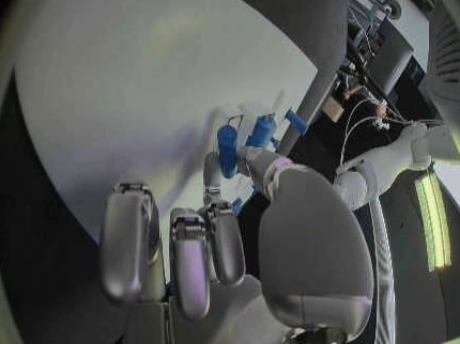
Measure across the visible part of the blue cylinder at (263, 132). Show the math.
Physical span ≈ 2.0 cm
Edge pixels: (253, 128), (271, 136)
Span in pixels = √((271 - 253)² + (136 - 128)²) = 20 px
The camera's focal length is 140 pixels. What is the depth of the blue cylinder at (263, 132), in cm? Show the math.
Depth = focal length × physical span / span in pixels = 140 × 2.0 / 20 = 14.0 cm
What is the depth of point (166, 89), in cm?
6.2
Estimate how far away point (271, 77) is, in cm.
13.2
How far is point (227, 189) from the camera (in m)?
0.244
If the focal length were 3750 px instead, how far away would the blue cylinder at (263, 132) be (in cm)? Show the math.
Depth = focal length × physical span / span in pixels = 3750 × 2.0 / 20 = 375.0 cm
